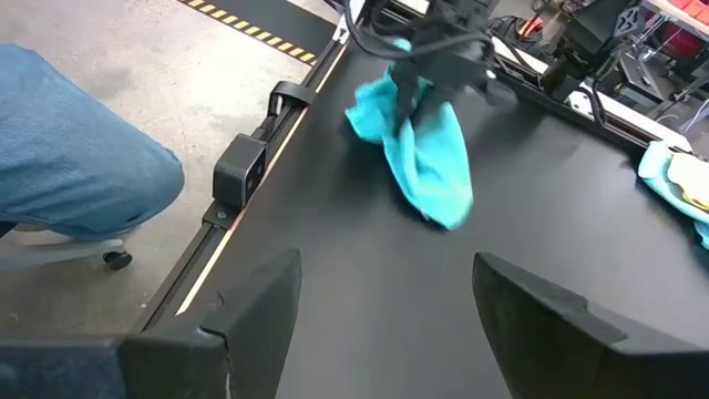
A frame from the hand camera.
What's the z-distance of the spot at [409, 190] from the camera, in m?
That's 0.37 meters.
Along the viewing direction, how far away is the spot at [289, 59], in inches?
72 inches from the camera.
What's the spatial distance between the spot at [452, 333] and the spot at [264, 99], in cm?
Around 148 centimeters.
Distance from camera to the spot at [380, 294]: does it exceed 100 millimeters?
Yes
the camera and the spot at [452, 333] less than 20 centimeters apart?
No
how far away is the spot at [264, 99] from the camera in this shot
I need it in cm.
The spot at [264, 99] sits about 158 centimeters away.
